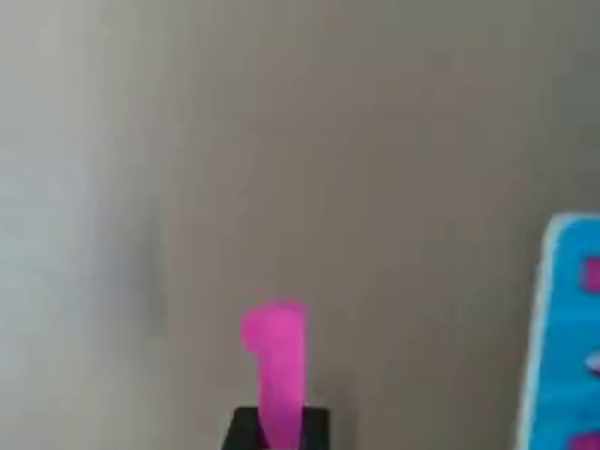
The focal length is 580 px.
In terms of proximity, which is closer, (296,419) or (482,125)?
(296,419)

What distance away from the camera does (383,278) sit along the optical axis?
203 mm

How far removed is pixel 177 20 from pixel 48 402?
5.63 inches

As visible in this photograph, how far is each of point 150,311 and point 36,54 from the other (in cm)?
9.4

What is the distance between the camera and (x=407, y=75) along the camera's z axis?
0.195 metres

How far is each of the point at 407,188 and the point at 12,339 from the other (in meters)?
0.150

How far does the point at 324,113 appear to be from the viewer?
0.197 m

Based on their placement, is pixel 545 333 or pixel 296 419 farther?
pixel 545 333

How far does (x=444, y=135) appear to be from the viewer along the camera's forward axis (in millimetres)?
196

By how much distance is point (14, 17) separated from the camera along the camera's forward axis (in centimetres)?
19.6

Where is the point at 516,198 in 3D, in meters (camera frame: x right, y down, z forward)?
(0.074, -0.009, 0.198)

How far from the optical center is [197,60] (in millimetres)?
196

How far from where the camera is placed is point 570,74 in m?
0.193

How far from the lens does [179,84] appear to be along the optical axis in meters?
0.197

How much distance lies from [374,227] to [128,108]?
0.092 meters

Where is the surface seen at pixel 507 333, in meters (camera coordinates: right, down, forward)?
(0.074, 0.039, 0.205)

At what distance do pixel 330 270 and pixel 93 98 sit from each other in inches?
3.90

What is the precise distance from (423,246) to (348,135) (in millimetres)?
46

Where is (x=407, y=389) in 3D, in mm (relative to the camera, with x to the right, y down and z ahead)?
(39, 60, 208)

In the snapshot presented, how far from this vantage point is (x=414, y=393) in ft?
0.683
